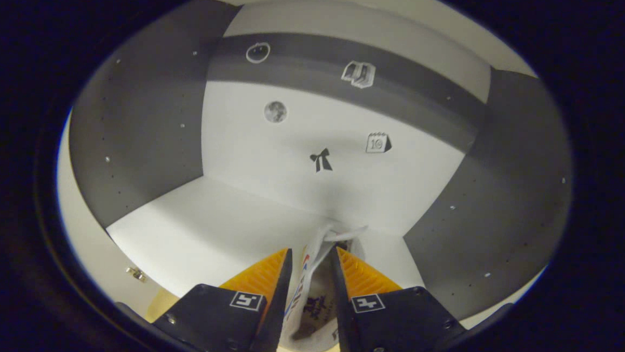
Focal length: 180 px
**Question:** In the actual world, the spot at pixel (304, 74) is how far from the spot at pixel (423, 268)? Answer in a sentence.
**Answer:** The 3D distance between the spot at pixel (304, 74) and the spot at pixel (423, 268) comes to 40.0 cm.

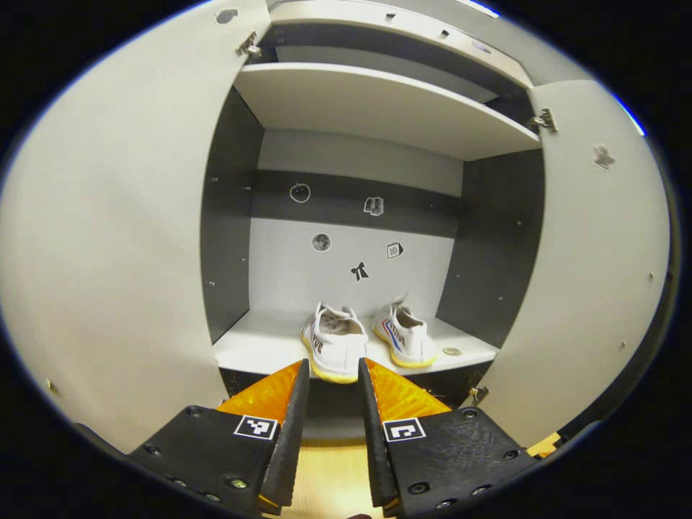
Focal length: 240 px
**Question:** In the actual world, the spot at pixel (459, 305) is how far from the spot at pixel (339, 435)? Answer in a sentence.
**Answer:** The 3D distance between the spot at pixel (459, 305) and the spot at pixel (339, 435) comes to 41.0 cm.

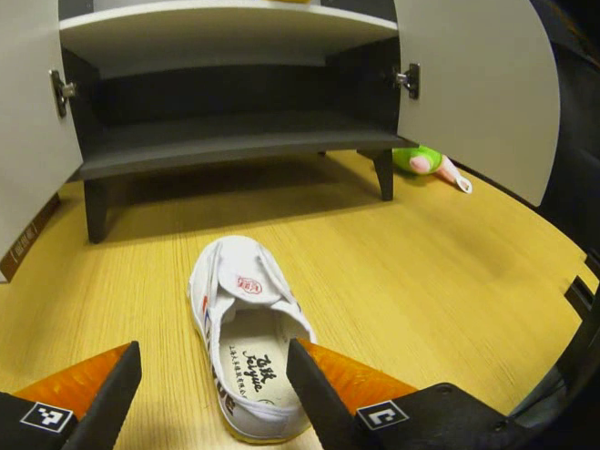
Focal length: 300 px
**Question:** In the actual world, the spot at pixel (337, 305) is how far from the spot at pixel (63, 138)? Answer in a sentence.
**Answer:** The 3D distance between the spot at pixel (337, 305) and the spot at pixel (63, 138) comes to 34.4 cm.

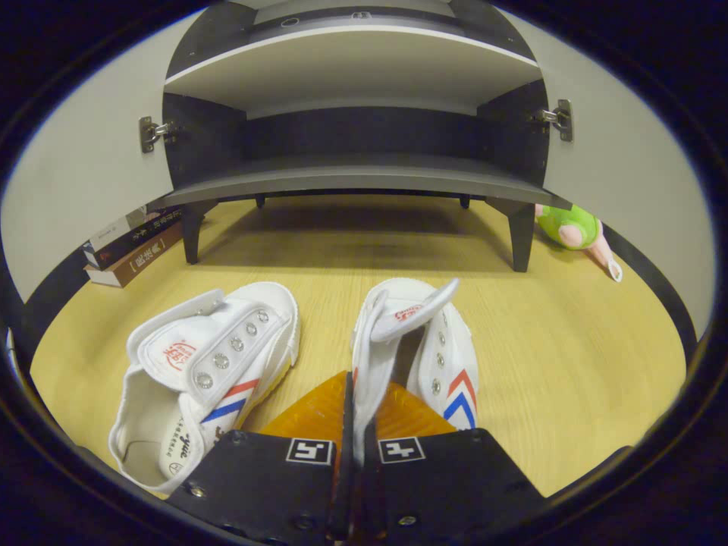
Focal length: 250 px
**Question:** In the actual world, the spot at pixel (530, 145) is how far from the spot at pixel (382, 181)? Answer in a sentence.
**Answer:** The 3D distance between the spot at pixel (530, 145) and the spot at pixel (382, 181) comes to 20.9 cm.

